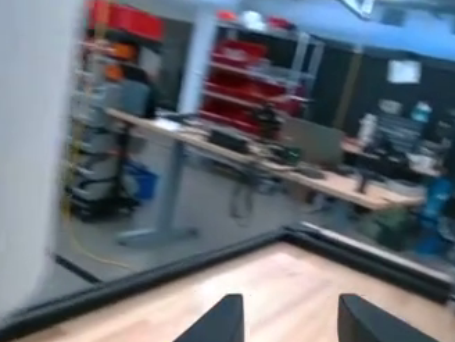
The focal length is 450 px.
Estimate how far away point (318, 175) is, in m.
2.152
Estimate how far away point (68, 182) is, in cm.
305.3
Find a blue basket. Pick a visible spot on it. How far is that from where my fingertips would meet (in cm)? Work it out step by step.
Where the fingertips would meet: at (294, 318), depth ≈ 11.0 cm
Blue basket: at (146, 178), depth ≈ 356.7 cm
Forward = object depth - fingertip depth = 356.7 - 11.0 = 345.7 cm
Right of the fingertips ≈ -85.9 cm
Down from the fingertips ≈ -50.1 cm
Distance = √(forward² + right² + down²) = √(345.7² + (-85.9)² + (-50.1)²) = 359.7 cm
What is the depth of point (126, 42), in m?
3.403
